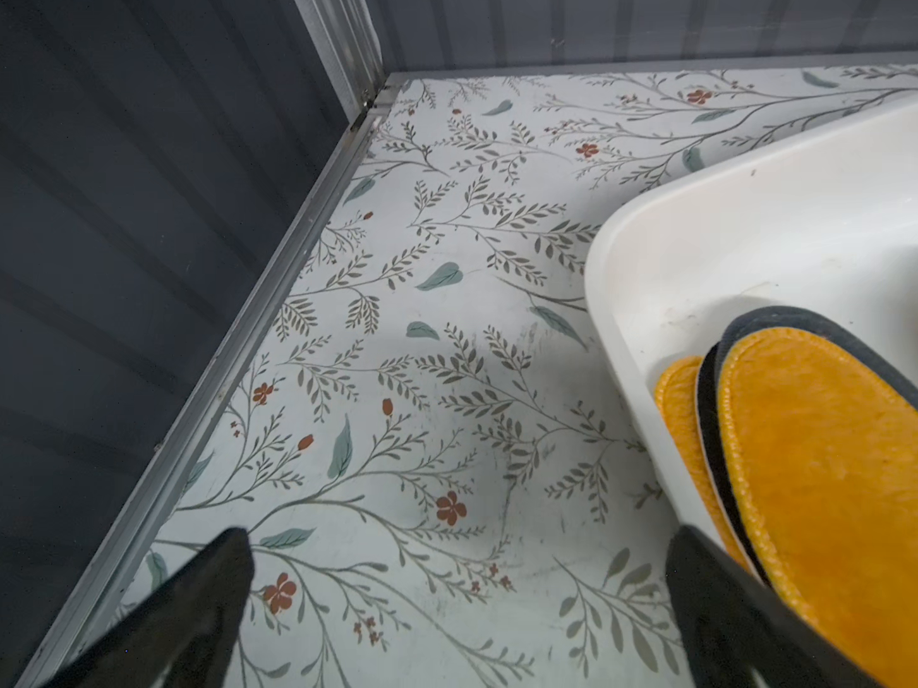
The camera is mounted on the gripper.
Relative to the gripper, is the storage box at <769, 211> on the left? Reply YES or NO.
NO

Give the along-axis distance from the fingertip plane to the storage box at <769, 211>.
Looks like 14.0 centimeters.

